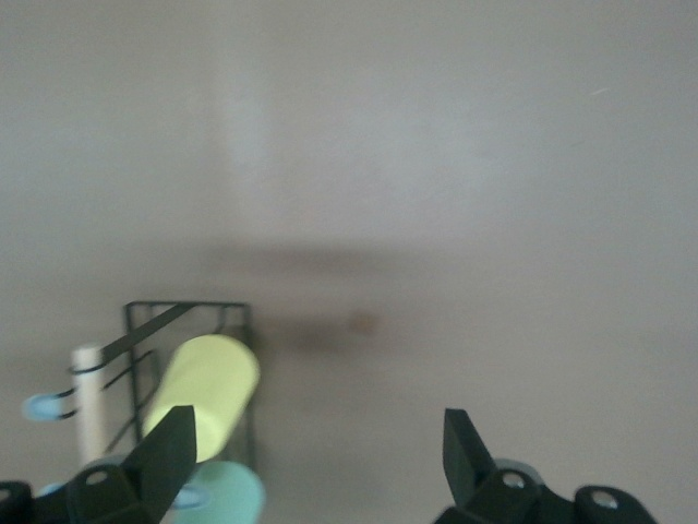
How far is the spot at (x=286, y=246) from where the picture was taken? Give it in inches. 17.3 in
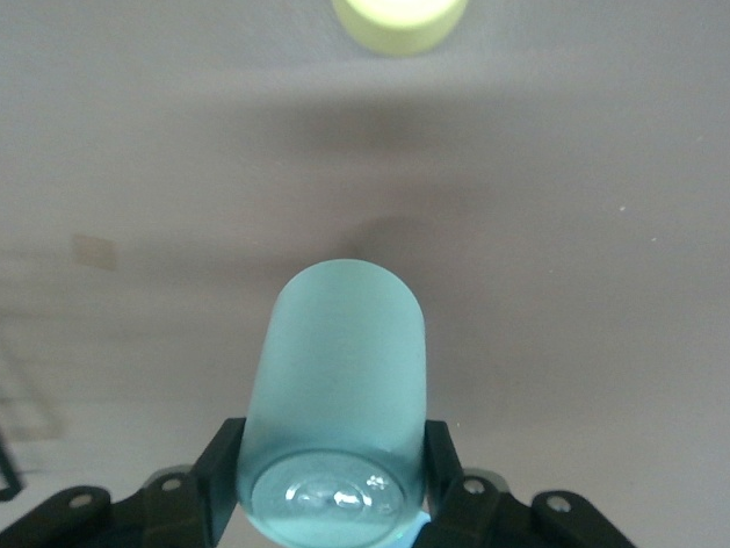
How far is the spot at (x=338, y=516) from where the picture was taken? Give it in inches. 5.0 in
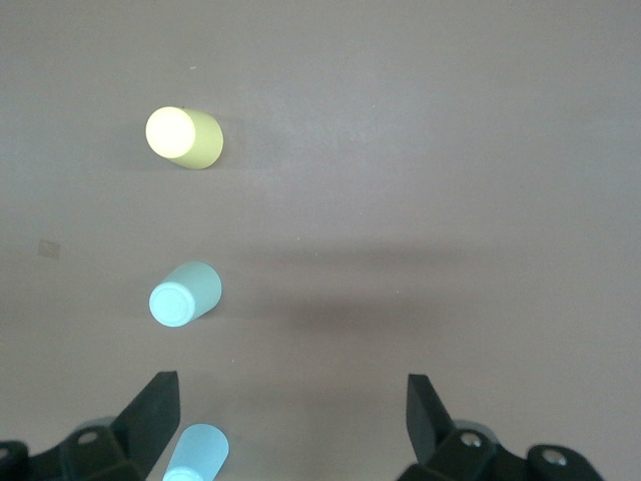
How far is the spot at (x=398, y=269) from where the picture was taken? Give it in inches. 20.9 in
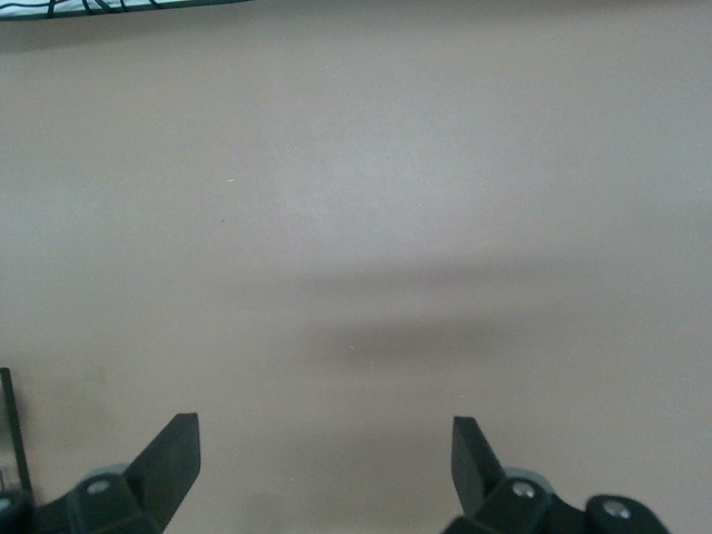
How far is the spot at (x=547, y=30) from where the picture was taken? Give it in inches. 19.6 in
